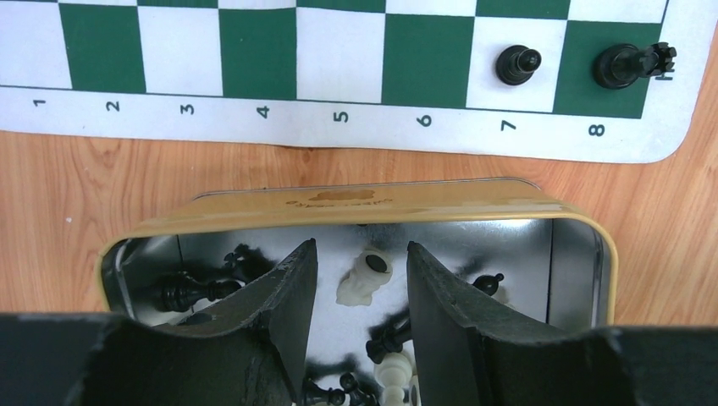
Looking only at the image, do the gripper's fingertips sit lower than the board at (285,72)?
yes
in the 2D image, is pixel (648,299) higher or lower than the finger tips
lower
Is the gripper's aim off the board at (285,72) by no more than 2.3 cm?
no
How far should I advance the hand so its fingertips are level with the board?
6.8 cm
